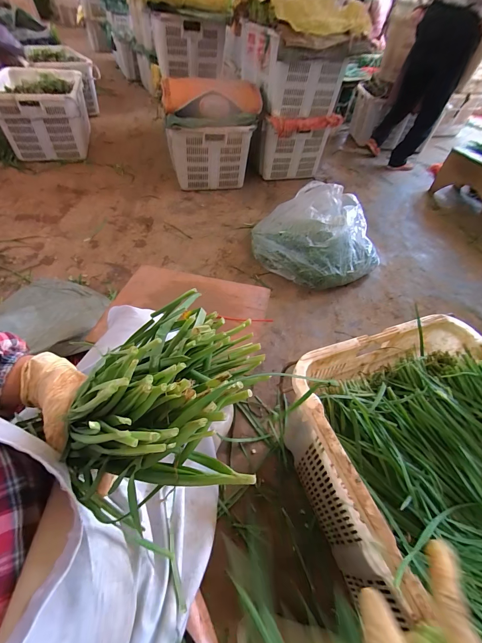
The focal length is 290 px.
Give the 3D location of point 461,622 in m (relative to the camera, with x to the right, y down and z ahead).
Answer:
(0.136, 0.186, 0.178)

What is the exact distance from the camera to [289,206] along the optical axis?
4.128 ft

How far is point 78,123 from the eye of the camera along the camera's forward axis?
1515 mm

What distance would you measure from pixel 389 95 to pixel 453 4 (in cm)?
54.5

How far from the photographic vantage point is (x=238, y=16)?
1526mm

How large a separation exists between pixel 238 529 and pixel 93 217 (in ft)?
4.702

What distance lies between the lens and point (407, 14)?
1.519 meters

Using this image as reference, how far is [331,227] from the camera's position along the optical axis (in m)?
1.127

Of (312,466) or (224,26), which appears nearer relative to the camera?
(312,466)

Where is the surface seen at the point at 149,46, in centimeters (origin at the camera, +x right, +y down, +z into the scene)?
(-65.0, -195.5, 206.1)

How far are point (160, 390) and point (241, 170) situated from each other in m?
1.635

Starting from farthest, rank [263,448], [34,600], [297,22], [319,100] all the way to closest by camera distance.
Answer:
[319,100] → [297,22] → [263,448] → [34,600]

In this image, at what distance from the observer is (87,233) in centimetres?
132.2

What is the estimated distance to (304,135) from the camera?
155.0 centimetres

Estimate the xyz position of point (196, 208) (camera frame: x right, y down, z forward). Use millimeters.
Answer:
(-233, -591, 1516)

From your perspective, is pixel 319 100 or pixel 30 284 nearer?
pixel 30 284

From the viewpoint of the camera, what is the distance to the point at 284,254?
1.206 m

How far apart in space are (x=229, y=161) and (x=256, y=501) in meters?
1.518

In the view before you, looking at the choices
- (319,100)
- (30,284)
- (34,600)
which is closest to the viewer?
(34,600)

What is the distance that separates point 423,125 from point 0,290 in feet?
7.995

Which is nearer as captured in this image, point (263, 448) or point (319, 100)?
point (263, 448)

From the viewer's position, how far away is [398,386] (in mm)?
631

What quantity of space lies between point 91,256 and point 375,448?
4.055 ft
